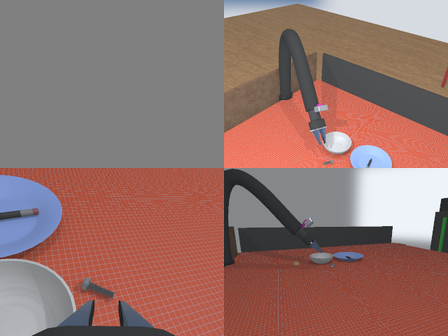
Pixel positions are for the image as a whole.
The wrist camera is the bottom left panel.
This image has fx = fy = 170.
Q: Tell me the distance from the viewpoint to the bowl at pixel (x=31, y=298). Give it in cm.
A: 20.0 centimetres
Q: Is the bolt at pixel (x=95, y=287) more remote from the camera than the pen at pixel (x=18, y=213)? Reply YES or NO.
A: NO
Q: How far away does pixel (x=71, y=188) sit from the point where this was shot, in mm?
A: 368 millimetres
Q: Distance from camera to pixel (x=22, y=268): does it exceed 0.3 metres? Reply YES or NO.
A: NO
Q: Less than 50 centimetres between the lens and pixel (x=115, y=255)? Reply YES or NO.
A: YES
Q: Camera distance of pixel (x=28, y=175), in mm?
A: 364 millimetres
